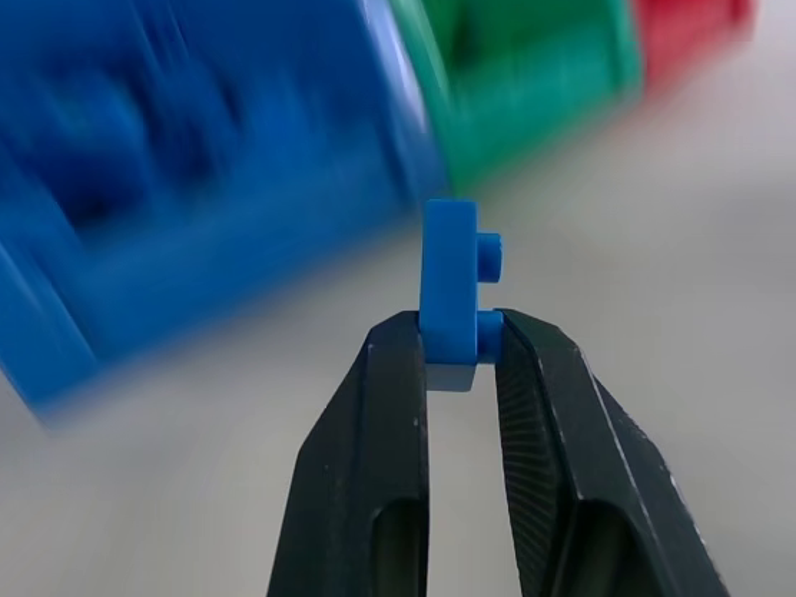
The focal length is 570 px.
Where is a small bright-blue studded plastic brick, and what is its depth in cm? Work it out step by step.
Pixel: (454, 289)
Endpoints: (460, 201), (460, 391)
Apparent size = 391 - 201 = 190 px
Real size ~ 3.4 cm
Distance = focal length * real size / apparent size = 570 * 3.4 / 190 = 10.2 cm
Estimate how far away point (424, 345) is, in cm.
9.0
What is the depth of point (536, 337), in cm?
8.4
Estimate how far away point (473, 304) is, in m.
0.09
